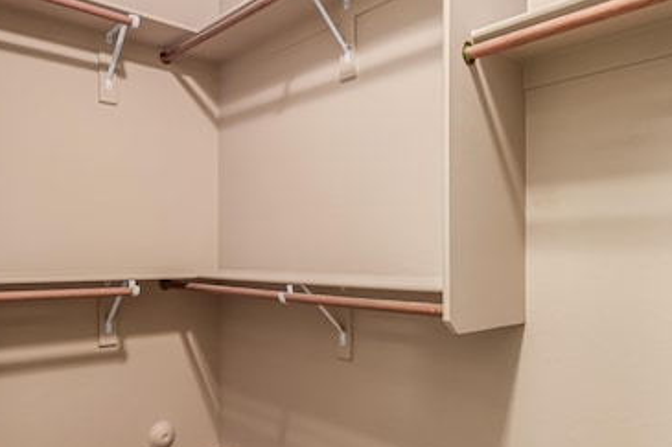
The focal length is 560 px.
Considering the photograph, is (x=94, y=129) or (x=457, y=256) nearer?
(x=457, y=256)

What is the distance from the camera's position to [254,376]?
2509mm

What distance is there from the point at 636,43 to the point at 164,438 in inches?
91.6

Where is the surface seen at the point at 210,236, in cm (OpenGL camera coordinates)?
(-62, -7, -271)

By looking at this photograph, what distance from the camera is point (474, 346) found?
171 cm

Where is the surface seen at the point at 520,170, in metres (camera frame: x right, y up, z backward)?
(0.51, 0.14, -1.60)

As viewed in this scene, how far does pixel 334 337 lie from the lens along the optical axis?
2.16 meters

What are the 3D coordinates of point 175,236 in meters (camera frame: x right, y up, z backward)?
(-0.76, -0.06, -2.58)

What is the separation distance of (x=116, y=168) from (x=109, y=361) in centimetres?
85

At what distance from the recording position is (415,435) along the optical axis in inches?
72.8

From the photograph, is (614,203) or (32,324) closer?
(614,203)

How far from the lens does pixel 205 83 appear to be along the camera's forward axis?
273cm

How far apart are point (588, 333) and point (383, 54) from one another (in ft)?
3.69

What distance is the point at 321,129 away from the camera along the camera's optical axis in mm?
2214

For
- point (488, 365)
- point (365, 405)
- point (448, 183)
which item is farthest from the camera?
point (365, 405)

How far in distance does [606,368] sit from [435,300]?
19.7 inches

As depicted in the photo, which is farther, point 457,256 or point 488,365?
point 488,365

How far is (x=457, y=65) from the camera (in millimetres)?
1424

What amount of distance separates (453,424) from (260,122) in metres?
1.51

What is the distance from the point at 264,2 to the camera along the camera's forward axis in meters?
2.06

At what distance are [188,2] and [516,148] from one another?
1.86 m

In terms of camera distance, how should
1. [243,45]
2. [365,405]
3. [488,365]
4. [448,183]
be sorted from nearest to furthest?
1. [448,183]
2. [488,365]
3. [365,405]
4. [243,45]

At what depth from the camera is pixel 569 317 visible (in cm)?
151
